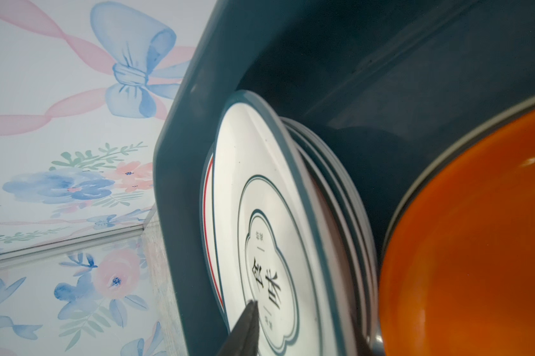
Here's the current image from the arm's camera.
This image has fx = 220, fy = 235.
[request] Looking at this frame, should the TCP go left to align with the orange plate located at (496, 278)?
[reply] no
